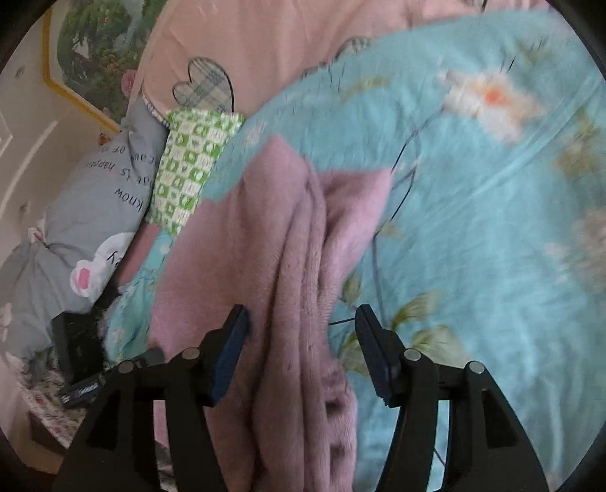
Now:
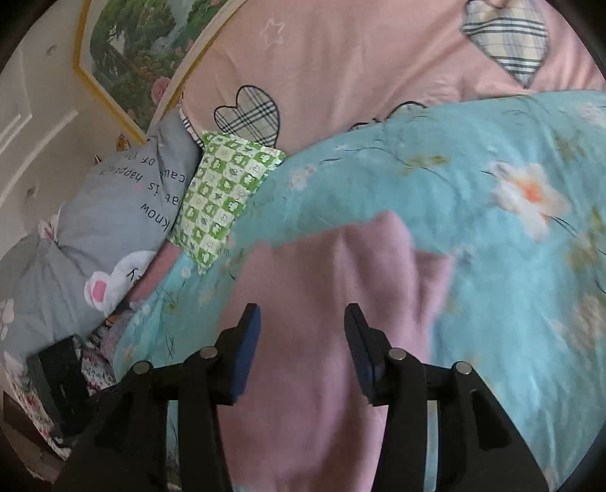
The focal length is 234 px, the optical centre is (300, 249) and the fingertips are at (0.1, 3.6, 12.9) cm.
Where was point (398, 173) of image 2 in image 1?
[338, 103]
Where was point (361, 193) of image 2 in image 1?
[302, 133]
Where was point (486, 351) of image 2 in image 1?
[445, 289]
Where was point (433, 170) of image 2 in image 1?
[373, 91]
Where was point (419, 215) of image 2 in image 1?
[357, 139]
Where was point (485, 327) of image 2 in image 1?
[442, 255]
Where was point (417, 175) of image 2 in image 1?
[356, 99]
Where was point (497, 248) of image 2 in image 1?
[451, 157]
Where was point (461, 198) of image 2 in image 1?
[405, 112]
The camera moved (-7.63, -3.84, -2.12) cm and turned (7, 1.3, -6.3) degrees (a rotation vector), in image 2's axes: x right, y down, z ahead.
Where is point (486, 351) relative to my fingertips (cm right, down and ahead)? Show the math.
Same point in image 1: (445, 289)
Lens distortion: too large to triangulate
Depth by eye ≈ 12.9 cm
Right of the camera ≈ 15.1 cm
Down from the camera ≈ 8.3 cm
Offset = (right, down, depth) − fingertips = (15.1, 8.3, 12.9) − (0.1, 3.6, 12.9) = (15.0, 4.7, 0.0) cm
Is that point where the fingertips would close? no
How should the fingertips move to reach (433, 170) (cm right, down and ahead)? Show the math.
Same point in image 1: (373, 91)
Lens distortion: too large to triangulate
Depth by eye ≈ 24.9 cm
Right of the camera ≈ 17.0 cm
Down from the camera ≈ -10.0 cm
Offset = (right, down, depth) − fingertips = (17.0, -10.0, 24.9) − (0.1, 3.6, 12.9) = (16.9, -13.6, 12.0) cm
Is that point where the fingertips would close? no
